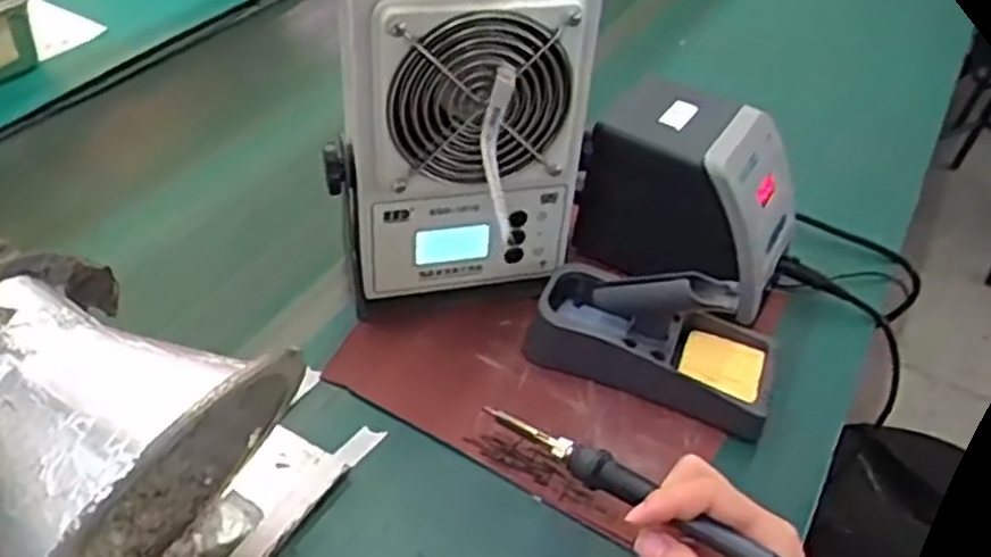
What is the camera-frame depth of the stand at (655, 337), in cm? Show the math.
Opposite edges: (538, 299), (772, 385)
True size parallel to the image plane: about 17.1 cm
Size in pixels = sqrt((772 - 538)^2 + (385 - 299)^2) = 249 px
Focal length: about 850 px
Distance = focal length * true size / size in pixels = 850 * 17.1 / 249 = 58.4 cm
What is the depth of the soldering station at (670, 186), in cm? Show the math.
Opposite edges: (593, 149), (792, 234)
True size parallel to the image plane: about 16.4 cm
Size in pixels = sqrt((792 - 593)^2 + (234 - 149)^2) = 216 px
Distance = focal length * true size / size in pixels = 850 * 16.4 / 216 = 64.5 cm
